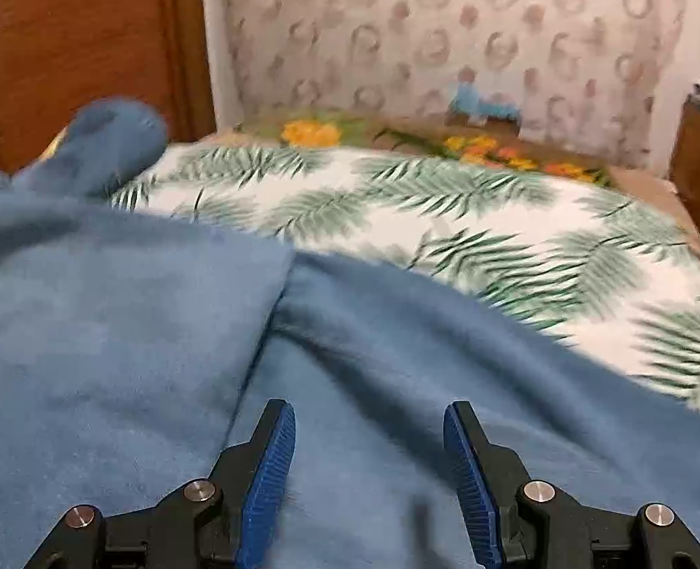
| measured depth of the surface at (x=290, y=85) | 1.858 m |
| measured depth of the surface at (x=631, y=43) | 1.272 m |
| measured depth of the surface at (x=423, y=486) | 0.134 m |
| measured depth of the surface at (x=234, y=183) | 0.368 m |
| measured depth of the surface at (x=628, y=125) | 1.468 m |
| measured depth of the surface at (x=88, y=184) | 0.367 m |
